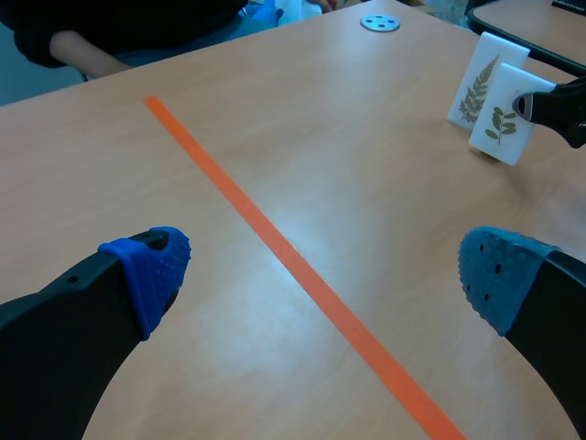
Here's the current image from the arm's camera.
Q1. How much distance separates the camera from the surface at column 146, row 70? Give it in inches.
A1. It's about 22.0 inches away.

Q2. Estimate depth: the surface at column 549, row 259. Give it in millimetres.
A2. That's 80 millimetres.

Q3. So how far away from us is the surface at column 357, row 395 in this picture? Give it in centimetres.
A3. Roughly 26.7 centimetres from the viewpoint.

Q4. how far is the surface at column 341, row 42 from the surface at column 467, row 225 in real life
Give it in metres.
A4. Around 0.433 metres.

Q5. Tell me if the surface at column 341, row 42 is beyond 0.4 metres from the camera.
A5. Yes

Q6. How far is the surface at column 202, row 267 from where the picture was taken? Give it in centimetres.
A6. Approximately 33.4 centimetres.

